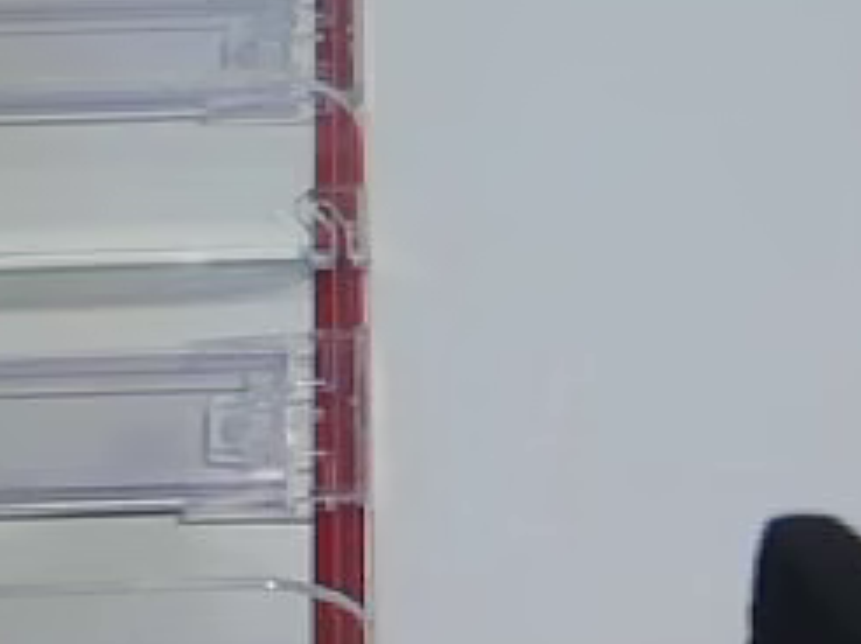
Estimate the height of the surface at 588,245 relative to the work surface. 0.0 cm
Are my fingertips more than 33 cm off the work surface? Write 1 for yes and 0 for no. 0
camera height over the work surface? 29.1 cm
